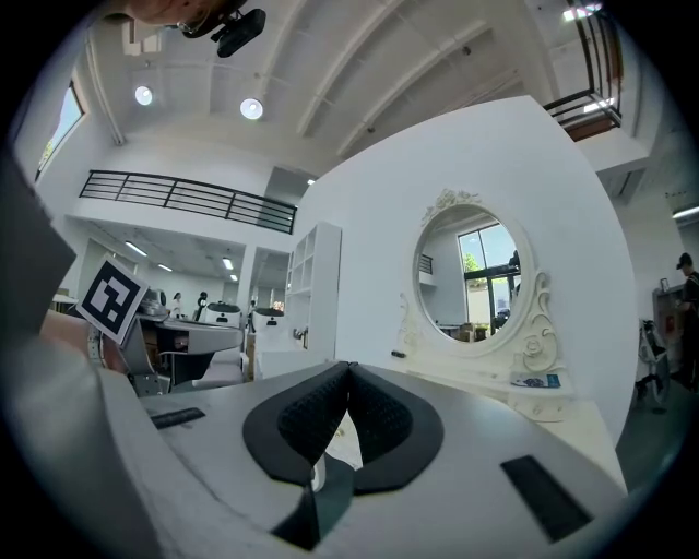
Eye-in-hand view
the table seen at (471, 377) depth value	41 cm
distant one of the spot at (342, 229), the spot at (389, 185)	the spot at (342, 229)
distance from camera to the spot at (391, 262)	93 cm
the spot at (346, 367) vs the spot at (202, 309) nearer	the spot at (346, 367)
